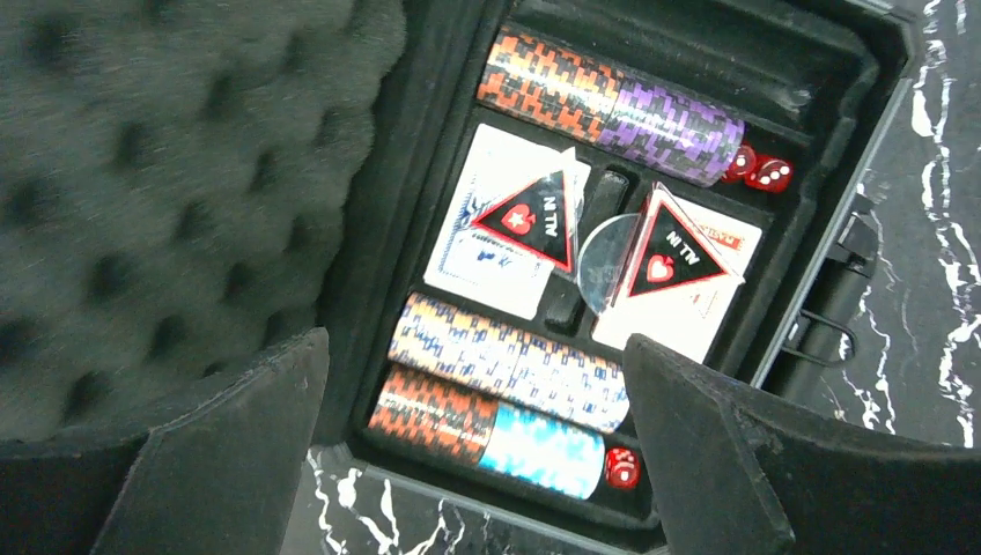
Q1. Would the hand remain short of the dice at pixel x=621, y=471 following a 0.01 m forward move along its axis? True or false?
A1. True.

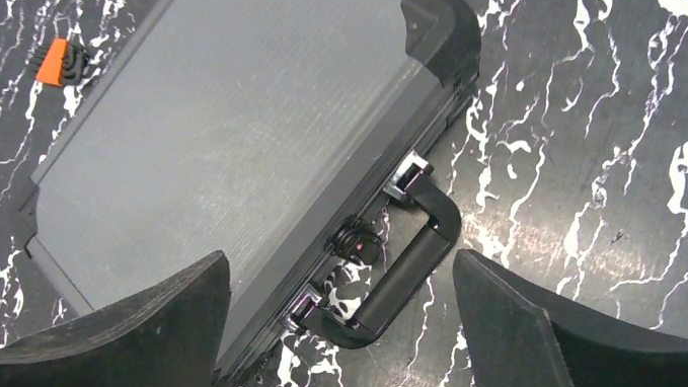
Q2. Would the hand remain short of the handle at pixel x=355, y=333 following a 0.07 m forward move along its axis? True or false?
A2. False.

